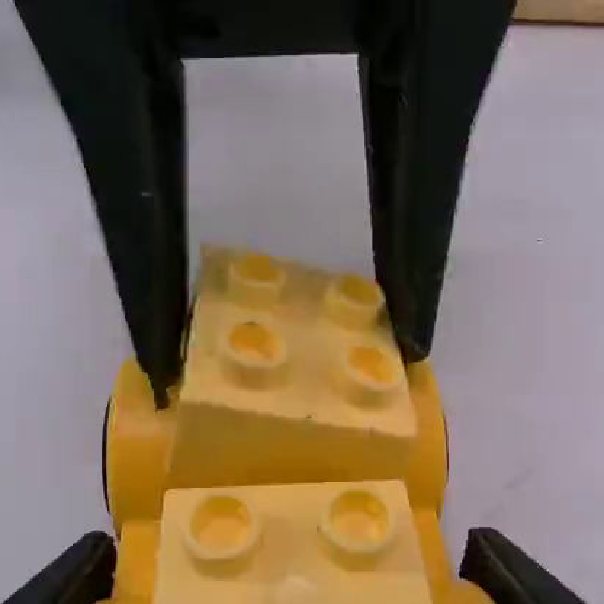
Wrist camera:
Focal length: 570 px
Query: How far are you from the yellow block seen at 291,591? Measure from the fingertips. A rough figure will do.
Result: About 3 centimetres
